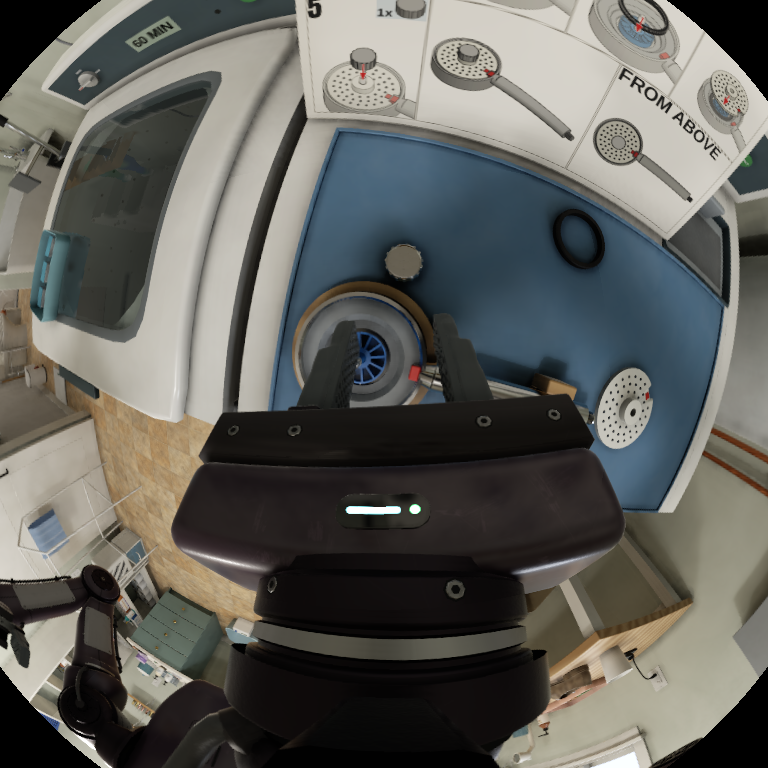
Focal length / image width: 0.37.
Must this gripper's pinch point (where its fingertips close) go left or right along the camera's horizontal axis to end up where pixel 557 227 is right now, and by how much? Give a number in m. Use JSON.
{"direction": "right", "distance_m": 0.146}

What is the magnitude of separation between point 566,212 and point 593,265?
5.4 cm

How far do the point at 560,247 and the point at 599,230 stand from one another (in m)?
0.055

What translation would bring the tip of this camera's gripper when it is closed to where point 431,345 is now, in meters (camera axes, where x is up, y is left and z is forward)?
(0.001, -0.031, 0.062)

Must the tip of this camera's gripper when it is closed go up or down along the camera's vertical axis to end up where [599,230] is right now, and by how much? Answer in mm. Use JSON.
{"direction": "up", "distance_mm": 115}

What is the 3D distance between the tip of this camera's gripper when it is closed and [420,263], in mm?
80

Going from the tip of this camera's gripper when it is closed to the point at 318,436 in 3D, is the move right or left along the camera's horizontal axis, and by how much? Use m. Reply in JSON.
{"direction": "left", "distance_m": 0.023}

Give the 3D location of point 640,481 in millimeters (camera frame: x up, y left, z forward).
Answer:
(-125, -328, 248)

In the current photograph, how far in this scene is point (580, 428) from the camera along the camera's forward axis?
6.3 cm

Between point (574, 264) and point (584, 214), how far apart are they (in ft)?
0.179

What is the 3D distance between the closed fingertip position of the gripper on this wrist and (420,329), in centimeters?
6.6

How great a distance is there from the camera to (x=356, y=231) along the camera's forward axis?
0.218 metres

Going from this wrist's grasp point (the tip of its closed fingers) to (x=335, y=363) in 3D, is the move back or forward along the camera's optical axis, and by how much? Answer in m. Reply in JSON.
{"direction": "back", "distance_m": 0.038}

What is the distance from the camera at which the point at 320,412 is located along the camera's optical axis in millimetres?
80

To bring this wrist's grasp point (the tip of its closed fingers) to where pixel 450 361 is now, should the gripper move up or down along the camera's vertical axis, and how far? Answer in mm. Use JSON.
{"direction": "down", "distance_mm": 20}

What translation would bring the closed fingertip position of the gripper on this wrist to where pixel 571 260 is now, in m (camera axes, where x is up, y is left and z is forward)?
(0.080, -0.159, 0.039)

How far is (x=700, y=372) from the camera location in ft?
0.690

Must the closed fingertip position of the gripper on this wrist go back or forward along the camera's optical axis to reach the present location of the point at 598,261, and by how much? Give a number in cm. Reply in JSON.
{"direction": "forward", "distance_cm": 3.5}

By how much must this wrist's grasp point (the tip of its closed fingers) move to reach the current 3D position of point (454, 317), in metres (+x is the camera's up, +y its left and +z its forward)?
(0.025, -0.052, 0.067)

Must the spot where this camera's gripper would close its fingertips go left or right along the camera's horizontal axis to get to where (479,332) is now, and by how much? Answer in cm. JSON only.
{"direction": "right", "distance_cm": 7.4}
